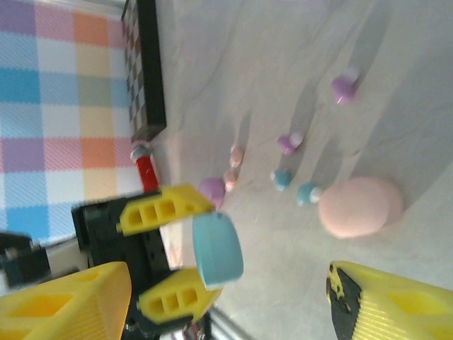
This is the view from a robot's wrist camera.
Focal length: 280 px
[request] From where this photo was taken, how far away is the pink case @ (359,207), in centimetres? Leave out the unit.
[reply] 19.3
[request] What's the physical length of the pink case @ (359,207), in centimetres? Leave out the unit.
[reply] 6.0
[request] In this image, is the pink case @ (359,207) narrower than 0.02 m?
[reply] Nope
